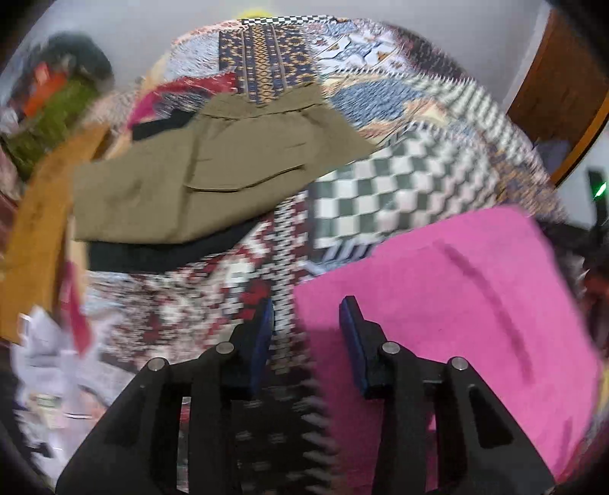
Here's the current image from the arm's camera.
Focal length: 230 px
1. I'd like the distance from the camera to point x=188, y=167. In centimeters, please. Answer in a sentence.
Looking through the camera, point x=188, y=167 is about 21.2 cm away.
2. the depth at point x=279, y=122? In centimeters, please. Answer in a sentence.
The camera sees point x=279, y=122 at a depth of 23.0 cm.
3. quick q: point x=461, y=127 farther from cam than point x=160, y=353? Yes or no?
yes
